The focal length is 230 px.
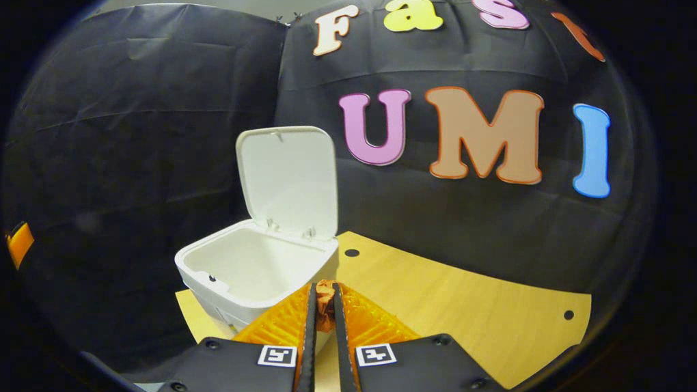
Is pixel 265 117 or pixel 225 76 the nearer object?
pixel 225 76

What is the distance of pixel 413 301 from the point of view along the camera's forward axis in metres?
0.523

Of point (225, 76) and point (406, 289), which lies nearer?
point (406, 289)

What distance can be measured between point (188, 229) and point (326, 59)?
1.226m

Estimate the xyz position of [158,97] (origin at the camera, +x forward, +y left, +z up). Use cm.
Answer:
(69.3, 88.2, 57.4)

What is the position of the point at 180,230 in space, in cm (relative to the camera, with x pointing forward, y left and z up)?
(92.4, 86.8, -19.5)

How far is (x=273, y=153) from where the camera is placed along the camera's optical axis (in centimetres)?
32.9

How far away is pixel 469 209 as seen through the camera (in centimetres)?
66.4

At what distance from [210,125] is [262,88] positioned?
411 mm

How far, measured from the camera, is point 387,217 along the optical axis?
0.883 meters

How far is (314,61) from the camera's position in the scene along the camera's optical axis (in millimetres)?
966

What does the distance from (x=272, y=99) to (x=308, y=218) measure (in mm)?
1142

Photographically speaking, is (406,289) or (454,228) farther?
(454,228)

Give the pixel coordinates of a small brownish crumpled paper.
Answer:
(325,298)

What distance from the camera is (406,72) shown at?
2.281 ft

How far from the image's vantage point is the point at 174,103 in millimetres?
760

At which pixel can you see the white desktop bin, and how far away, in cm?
(245, 269), 37.6 cm

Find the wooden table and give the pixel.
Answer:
(471, 310)

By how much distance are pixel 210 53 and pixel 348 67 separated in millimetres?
722

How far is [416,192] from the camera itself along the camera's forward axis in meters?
0.780
